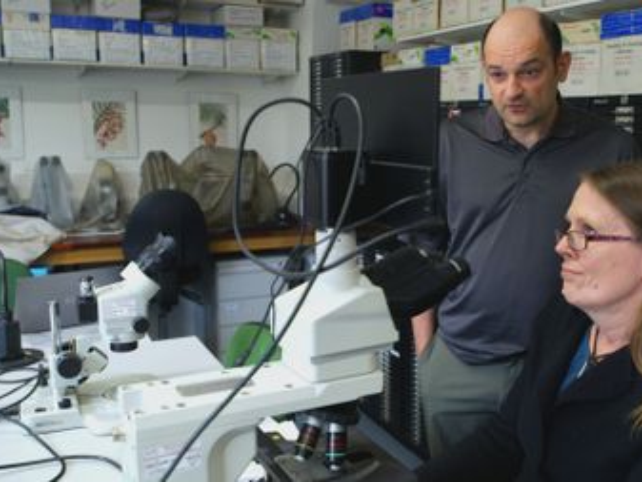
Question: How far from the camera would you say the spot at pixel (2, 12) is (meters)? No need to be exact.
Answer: 3.40 m.

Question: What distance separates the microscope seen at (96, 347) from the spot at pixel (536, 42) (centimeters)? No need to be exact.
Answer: 98 cm or so.

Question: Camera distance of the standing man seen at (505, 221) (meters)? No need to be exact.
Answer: The camera is 2.02 m from the standing man seen at (505, 221).

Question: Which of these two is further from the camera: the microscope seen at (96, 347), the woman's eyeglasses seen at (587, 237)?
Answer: I think the microscope.

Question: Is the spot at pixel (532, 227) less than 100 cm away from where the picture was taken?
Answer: No

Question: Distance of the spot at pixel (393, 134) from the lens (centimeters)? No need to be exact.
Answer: Roughly 138 cm.

